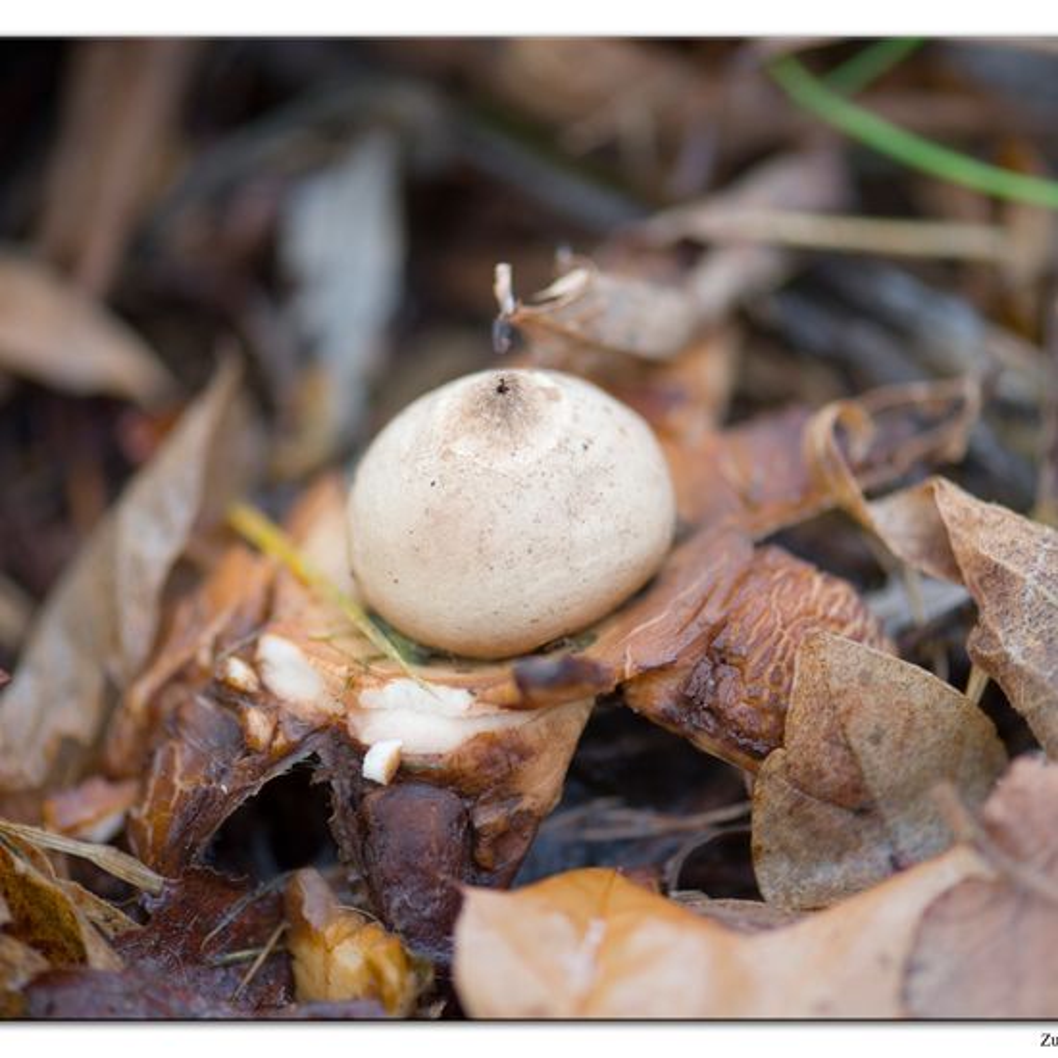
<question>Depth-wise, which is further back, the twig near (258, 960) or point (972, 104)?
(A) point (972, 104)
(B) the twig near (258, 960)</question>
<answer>A</answer>
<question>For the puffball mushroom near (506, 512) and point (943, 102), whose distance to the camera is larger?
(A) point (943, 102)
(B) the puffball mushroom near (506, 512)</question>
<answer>A</answer>
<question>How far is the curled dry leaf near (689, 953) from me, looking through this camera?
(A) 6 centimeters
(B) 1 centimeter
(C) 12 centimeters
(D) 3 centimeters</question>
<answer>C</answer>
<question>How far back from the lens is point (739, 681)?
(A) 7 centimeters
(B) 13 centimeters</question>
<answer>B</answer>
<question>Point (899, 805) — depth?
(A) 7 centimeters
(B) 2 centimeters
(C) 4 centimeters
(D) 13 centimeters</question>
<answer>D</answer>
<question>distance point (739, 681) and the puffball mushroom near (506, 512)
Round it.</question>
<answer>2 centimeters.</answer>
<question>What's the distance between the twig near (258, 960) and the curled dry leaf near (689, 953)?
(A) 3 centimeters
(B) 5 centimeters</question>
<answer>A</answer>
